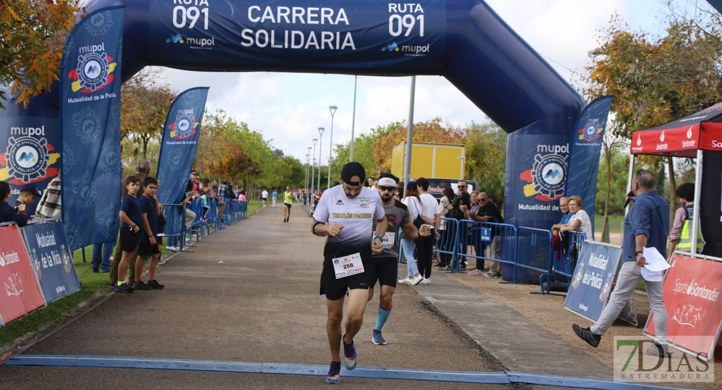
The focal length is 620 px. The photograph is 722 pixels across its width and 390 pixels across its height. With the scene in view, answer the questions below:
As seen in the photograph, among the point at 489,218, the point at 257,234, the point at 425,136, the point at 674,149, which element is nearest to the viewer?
the point at 674,149

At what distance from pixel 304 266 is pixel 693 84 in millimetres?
10311

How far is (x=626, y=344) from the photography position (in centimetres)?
699

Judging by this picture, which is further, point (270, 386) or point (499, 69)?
point (499, 69)

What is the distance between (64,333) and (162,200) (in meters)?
7.73

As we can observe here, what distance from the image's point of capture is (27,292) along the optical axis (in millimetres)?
6527

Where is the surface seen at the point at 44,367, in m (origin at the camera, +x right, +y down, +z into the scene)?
(-2.61, 1.42, 5.12)

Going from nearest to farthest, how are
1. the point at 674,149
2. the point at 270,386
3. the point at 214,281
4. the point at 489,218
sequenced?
the point at 270,386, the point at 674,149, the point at 214,281, the point at 489,218

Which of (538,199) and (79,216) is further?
(538,199)

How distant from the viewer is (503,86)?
35.7 ft

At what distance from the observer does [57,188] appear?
32.5ft

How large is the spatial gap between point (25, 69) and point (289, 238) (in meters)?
12.4

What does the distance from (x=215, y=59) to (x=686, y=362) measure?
8.37 m

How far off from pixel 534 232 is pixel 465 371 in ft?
19.6

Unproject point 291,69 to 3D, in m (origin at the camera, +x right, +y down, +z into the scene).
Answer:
(-1.23, -2.23, 11.05)

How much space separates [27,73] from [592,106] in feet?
29.2

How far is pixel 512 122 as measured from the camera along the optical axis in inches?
446

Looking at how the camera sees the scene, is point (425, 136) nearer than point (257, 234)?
No

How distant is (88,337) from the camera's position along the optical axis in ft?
20.3

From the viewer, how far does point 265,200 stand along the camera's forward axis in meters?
68.2

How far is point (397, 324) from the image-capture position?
750cm

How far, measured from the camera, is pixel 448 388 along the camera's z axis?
5043mm

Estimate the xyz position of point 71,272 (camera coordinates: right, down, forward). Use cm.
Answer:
(-375, 101, 803)
